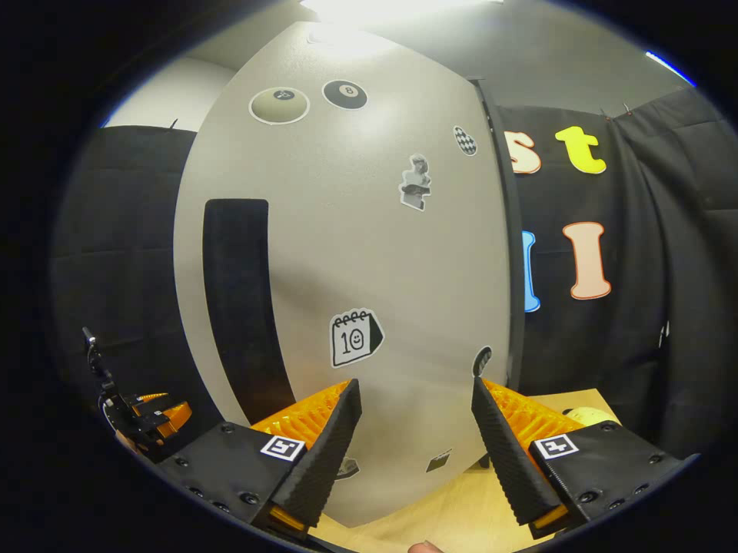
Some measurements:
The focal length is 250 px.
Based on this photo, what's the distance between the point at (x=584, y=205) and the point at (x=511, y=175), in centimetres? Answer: The distance from the point at (x=584, y=205) to the point at (x=511, y=175) is 61.1 centimetres.
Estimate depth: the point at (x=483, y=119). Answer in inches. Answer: The camera sees the point at (x=483, y=119) at a depth of 10.8 inches.
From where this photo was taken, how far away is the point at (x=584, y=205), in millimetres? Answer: The point at (x=584, y=205) sits 563 millimetres from the camera.
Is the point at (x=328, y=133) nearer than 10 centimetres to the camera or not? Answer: no
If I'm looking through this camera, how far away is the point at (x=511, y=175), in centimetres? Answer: The distance between the lens and the point at (x=511, y=175) is 27.5 centimetres.
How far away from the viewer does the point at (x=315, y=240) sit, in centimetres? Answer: The depth of the point at (x=315, y=240) is 14.0 centimetres.
